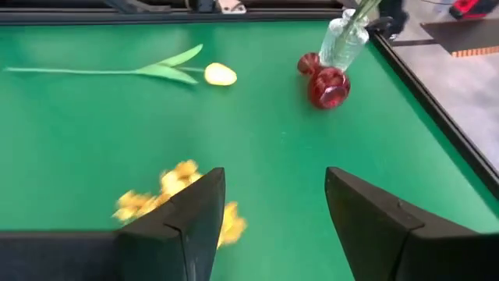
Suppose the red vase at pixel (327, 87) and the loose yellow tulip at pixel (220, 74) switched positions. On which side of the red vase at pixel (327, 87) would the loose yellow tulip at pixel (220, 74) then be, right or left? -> right
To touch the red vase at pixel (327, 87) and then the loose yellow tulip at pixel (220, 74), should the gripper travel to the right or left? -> left
